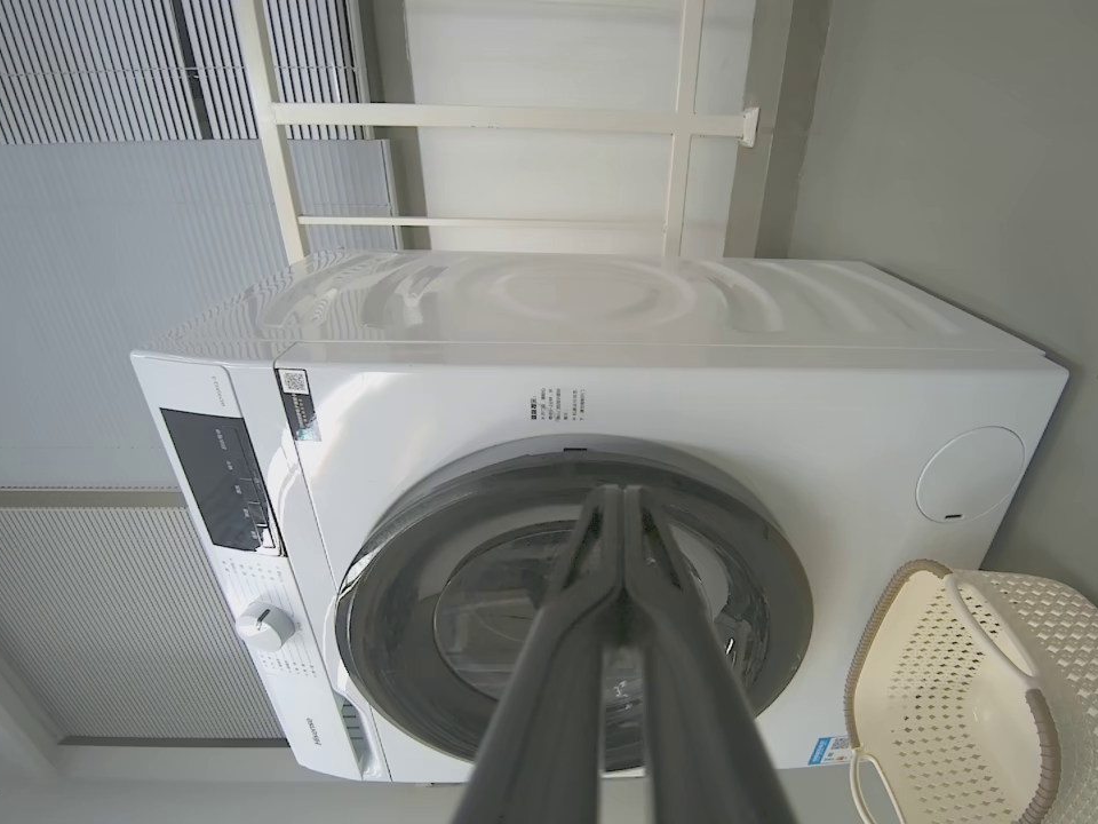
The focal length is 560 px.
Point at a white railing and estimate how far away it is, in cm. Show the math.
Position in the image: (278, 116)
Endpoints: (257, 131), (755, 131)
Apparent span = 755 - 257 = 498 px
Real span ~ 85.2 cm
Distance from the camera = focal length * real span / apparent span = 560 * 85.2 / 498 = 95.8 cm
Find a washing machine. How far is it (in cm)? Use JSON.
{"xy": [405, 402], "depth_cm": 43.6}
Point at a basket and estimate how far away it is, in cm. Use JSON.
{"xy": [1004, 642], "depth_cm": 40.1}
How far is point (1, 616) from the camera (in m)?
1.254
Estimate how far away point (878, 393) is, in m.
0.451
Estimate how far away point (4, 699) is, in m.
1.309
